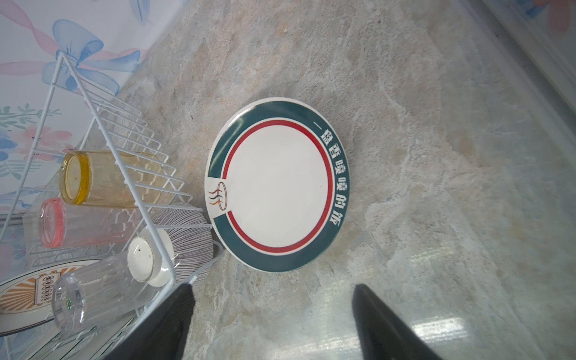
Question: gripper to the pink tumbler @ (73, 225): go left or go right?
Answer: Left

Question: Please find the distance between the green-rimmed plate @ (277, 180) and the gripper's fingertips. Measure in cm.
Answer: 14.7 cm

Question: Left or right: where is the rack @ (141, 145) relative to the jaws?
Answer: Left

Question: How far in front of the tool tip does the rack @ (141, 145) sit along the approach axis, ignoring sideways offset, in cm?
Answer: 29.2 cm

Question: Please estimate how far the pink tumbler @ (73, 225) lies ahead of the gripper tips along its pointing axis. Measure in cm.
Answer: 15.6 cm

